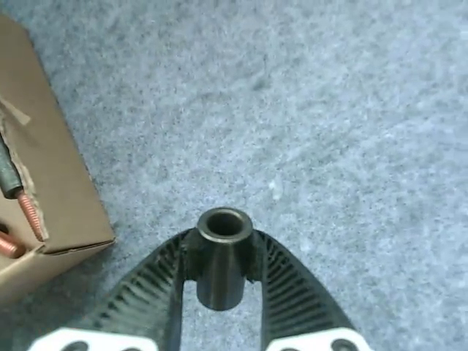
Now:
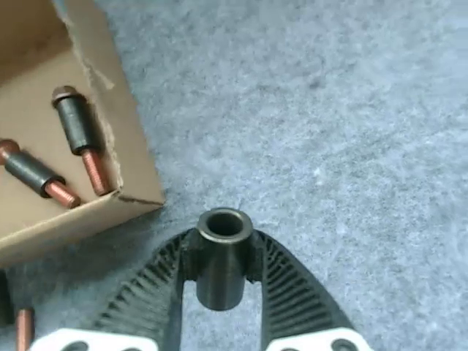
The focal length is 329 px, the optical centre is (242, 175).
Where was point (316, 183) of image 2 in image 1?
[273, 197]
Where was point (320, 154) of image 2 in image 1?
[274, 164]
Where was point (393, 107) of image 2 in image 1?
[347, 102]
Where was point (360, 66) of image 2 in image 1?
[307, 60]
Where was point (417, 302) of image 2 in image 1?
[396, 316]
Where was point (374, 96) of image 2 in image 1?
[324, 91]
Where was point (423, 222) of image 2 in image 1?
[392, 227]
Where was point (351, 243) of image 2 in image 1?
[317, 259]
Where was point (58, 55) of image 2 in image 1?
out of view
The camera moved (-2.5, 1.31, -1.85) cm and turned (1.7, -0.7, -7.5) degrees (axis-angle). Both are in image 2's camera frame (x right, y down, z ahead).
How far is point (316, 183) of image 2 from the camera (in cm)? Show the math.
In image 1: (273, 197)
Lens distortion: small
Corrected for the turn = (273, 197) rotated by (-1.7, 0.7, 7.5) degrees = (273, 211)
Parallax in x = 273 - 316 = -43 px
Pixels from centre = 273 - 242 = 31 px
Depth = (focal length × move right - pixels from centre × move ahead) / parallax = (329 × (-2.5) - 31 × (-1.85)) / (-43) = (-822.5 - (-57.35)) / (-43) = -765.15 / (-43) = 17.8 cm
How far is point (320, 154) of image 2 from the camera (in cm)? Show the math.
In image 1: (274, 164)
Lens distortion: small
Corrected for the turn = (274, 164) rotated by (-1.7, 0.7, 7.5) degrees = (279, 178)
Parallax in x = 279 - 320 = -41 px
Pixels from centre = 279 - 242 = 37 px
Depth = (focal length × move right - pixels from centre × move ahead) / parallax = (329 × (-2.5) - 37 × (-1.85)) / (-41) = (-822.5 - (-68.45)) / (-41) = -754.05 / (-41) = 18.4 cm
